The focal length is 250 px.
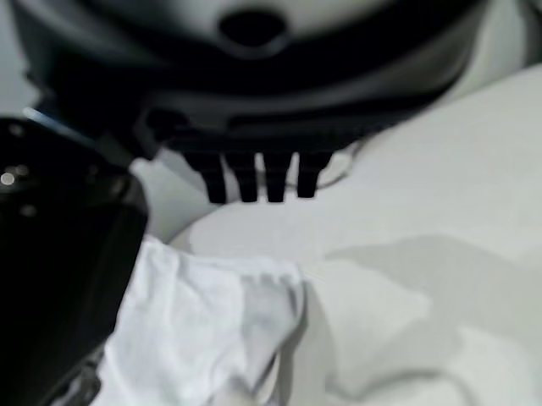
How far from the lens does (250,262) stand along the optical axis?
27.3 cm

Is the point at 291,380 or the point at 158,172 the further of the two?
the point at 158,172

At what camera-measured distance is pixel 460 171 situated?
286 mm

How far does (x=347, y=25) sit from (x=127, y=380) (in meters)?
0.27

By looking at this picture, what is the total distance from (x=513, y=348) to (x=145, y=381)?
10.53 inches

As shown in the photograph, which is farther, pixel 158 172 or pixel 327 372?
pixel 158 172

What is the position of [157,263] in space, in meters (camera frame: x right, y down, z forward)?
(-0.137, 0.064, 0.312)

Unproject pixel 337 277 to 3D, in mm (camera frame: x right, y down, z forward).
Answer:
(67, 65, 254)

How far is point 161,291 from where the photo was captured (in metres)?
0.28

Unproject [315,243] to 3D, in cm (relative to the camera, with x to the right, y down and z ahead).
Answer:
(5.3, 3.7, 29.9)

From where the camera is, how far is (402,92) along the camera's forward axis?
5.9cm

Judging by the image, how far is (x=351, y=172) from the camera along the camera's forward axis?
1.223 feet

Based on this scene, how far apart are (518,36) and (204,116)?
70.1 centimetres

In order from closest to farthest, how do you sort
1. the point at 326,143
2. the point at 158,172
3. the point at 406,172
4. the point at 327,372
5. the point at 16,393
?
the point at 16,393
the point at 326,143
the point at 327,372
the point at 406,172
the point at 158,172

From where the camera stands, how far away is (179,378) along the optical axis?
0.20 metres

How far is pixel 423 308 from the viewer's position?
203mm

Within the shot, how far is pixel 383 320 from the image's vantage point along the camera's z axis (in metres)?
0.21

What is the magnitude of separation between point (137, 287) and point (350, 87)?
0.997ft

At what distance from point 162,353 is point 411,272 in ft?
0.75

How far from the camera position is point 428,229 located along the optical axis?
250 millimetres

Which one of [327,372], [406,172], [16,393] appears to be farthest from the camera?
[406,172]

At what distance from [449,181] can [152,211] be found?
1.546ft

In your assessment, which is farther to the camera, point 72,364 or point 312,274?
point 312,274
